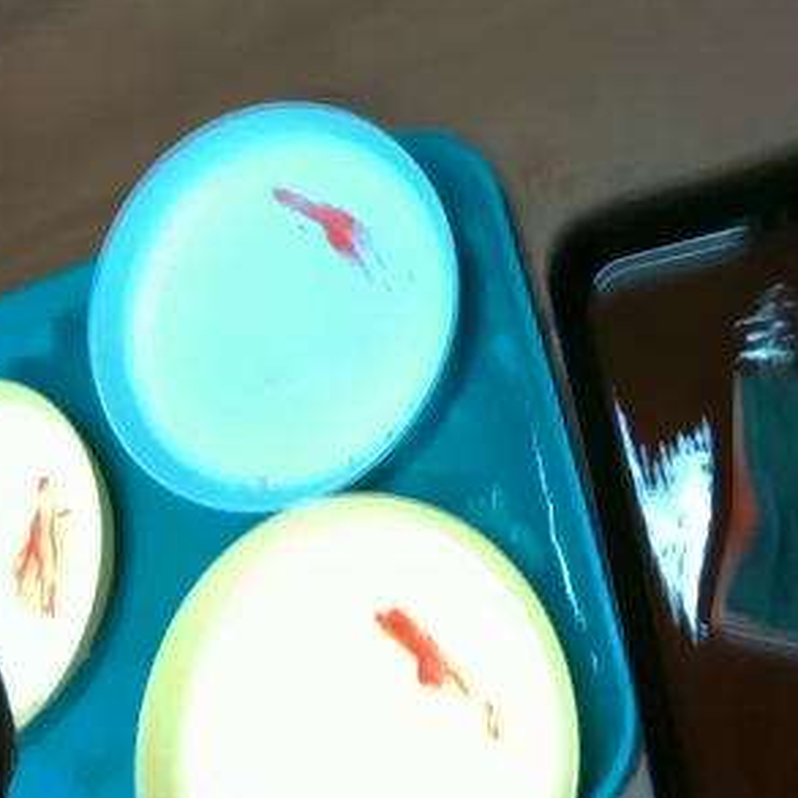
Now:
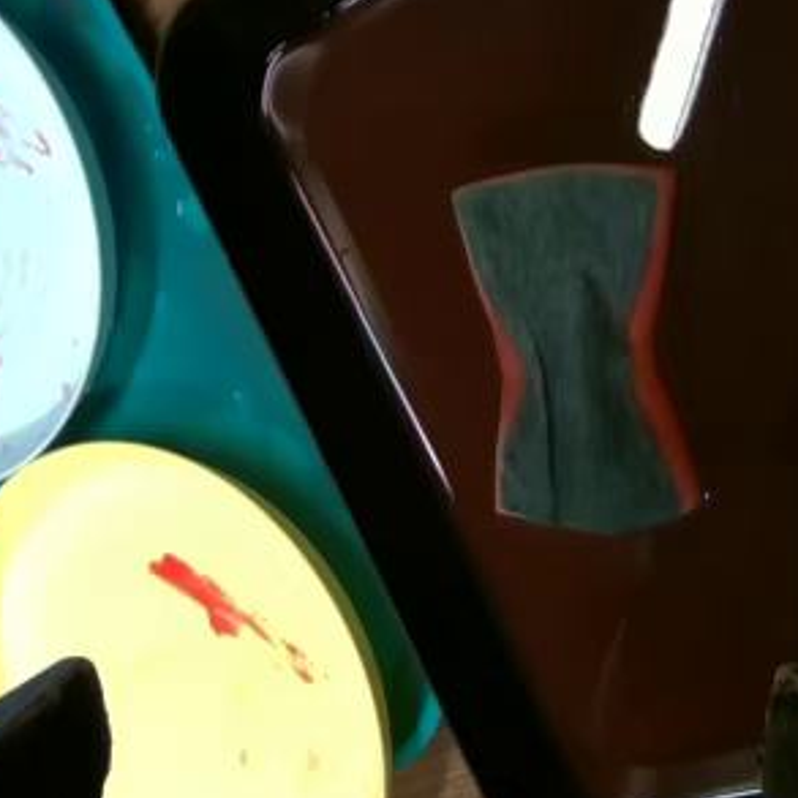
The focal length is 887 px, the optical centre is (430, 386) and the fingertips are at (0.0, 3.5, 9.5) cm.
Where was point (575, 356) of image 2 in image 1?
out of view
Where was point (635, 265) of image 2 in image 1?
out of view
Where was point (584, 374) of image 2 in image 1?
out of view
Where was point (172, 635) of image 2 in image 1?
[378, 678]
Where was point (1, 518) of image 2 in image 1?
[257, 545]
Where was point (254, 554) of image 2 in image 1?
[481, 617]
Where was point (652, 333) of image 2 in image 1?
out of view
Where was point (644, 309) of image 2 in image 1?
out of view
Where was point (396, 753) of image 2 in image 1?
out of view
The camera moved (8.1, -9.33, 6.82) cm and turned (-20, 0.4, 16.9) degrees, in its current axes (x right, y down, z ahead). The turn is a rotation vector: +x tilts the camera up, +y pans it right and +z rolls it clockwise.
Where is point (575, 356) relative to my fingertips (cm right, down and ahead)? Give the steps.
Same point in image 1: out of view, so can't triangulate
Depth: about 21.9 cm
Right of the camera = (x - centre x) * depth / focal length = (575 - 430) * 21.9 / 887 = 3.6 cm
Down from the camera = (y - centre y) * depth / focal length = (356 - 386) * 21.9 / 887 = -0.7 cm
From the fingertips = (right, down, depth) - fingertips = (3.6, -0.7, 21.9) - (0.0, 3.5, 9.5) = (3.6, -4.2, 12.4) cm
Between the fingers? no
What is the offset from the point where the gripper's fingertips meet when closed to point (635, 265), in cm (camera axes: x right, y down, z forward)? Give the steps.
Same point in image 1: out of view, so can't triangulate
Depth: about 21.1 cm
Right of the camera = (x - centre x) * depth / focal length = (635 - 430) * 21.1 / 887 = 4.9 cm
Down from the camera = (y - centre y) * depth / focal length = (265 - 386) * 21.1 / 887 = -2.9 cm
From the fingertips = (right, down, depth) - fingertips = (4.9, -2.9, 21.1) - (0.0, 3.5, 9.5) = (4.9, -6.4, 11.6) cm
Between the fingers? no
